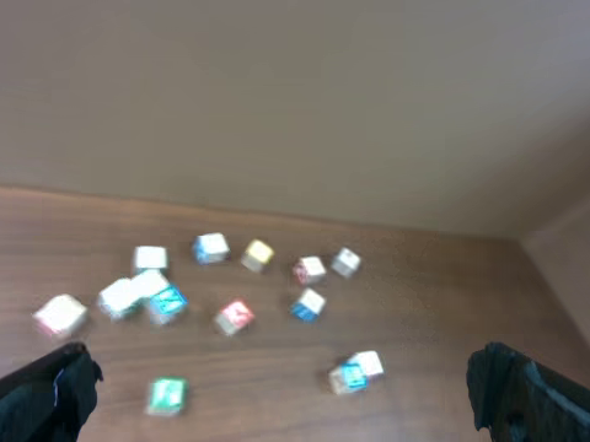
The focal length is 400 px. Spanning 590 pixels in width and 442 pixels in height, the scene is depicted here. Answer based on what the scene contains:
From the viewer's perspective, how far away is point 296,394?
499 millimetres

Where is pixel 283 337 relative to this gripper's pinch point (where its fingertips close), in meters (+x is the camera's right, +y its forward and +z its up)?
(-0.014, 0.446, -0.124)

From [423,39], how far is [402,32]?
31mm

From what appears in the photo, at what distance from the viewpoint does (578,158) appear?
745 millimetres

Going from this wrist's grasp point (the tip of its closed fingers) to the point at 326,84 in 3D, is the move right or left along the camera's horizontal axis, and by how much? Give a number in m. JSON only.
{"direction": "right", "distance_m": 0.040}

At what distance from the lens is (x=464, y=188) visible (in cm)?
74.5

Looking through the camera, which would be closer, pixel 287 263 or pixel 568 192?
pixel 287 263

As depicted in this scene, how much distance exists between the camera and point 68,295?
1.477 feet

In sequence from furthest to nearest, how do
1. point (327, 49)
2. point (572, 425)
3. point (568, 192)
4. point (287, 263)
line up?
1. point (568, 192)
2. point (287, 263)
3. point (327, 49)
4. point (572, 425)

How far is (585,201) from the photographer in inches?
34.50

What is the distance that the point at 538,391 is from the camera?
0.241ft

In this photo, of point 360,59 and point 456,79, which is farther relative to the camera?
point 456,79

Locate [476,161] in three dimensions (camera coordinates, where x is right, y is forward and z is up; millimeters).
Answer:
(307, 680, 101)

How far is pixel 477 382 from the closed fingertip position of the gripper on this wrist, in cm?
4.8

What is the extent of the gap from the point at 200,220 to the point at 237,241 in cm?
6.4

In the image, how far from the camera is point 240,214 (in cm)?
64.2

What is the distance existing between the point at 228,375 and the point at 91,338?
160 millimetres

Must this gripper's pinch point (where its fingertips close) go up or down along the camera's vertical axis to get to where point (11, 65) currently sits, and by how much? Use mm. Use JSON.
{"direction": "up", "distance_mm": 185}

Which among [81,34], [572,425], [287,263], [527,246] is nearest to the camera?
[572,425]

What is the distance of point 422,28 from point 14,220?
1.741 ft

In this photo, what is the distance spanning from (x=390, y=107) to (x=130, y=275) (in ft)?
1.32

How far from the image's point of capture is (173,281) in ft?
1.70

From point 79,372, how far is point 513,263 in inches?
39.41

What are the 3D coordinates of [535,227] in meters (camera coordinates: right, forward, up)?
(0.570, 0.951, -0.016)

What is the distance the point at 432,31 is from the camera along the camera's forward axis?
0.45m

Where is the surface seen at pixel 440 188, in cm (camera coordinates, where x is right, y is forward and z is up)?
(26.4, 72.8, 5.9)

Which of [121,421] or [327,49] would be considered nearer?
[121,421]
